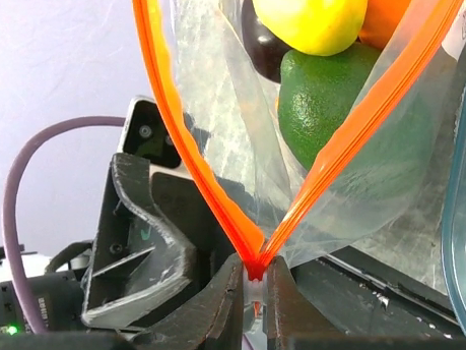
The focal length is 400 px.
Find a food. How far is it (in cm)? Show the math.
Location: (314, 12)
Opposite edges: (258, 15), (363, 15)
Apparent size = 363 − 258 = 105 px
Actual size ≈ 4.3 cm
Distance = focal length × actual size / apparent size = 400 × 4.3 / 105 = 16.4 cm
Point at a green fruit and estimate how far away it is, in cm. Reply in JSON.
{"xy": [320, 85], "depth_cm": 17.4}
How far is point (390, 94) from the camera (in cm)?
12.6
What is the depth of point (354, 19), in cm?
15.6
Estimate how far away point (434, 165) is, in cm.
28.0
